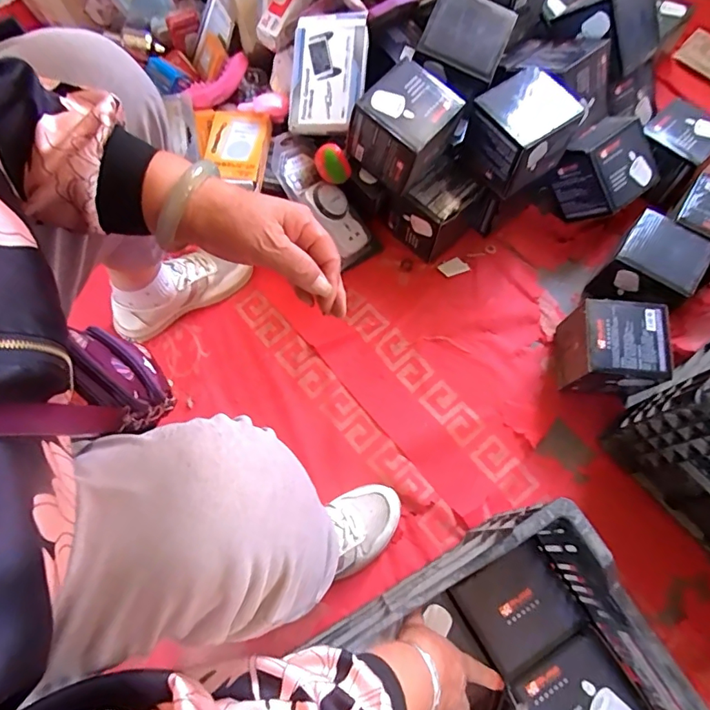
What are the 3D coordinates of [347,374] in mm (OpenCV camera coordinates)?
(-12, 32, 778)

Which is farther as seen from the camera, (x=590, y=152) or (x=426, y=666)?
(x=590, y=152)

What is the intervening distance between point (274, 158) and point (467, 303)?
398mm

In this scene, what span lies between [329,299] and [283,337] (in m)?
0.434

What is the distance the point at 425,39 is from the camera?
0.722m

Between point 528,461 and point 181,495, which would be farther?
point 528,461

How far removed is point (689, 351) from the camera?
74.5 cm

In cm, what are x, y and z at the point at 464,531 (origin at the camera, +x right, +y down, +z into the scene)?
(15.5, 25.0, 68.5)

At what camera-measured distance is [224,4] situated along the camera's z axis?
0.894m

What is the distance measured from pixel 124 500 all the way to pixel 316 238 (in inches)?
8.68

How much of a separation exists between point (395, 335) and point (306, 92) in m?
0.416

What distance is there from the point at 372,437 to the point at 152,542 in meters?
0.510

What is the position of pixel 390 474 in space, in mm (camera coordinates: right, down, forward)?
(52, 176, 712)

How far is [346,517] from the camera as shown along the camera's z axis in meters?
0.645

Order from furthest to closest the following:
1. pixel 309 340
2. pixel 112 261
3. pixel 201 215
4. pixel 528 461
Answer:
pixel 309 340
pixel 528 461
pixel 112 261
pixel 201 215

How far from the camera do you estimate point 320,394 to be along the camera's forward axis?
760 millimetres

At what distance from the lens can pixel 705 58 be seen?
98.8cm

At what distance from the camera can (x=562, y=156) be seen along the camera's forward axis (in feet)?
2.563

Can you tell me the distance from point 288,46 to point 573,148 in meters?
0.509

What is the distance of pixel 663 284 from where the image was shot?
2.323ft

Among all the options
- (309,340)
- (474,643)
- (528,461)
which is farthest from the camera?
(309,340)

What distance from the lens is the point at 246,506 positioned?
0.839 ft

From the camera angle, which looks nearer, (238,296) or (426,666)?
(426,666)
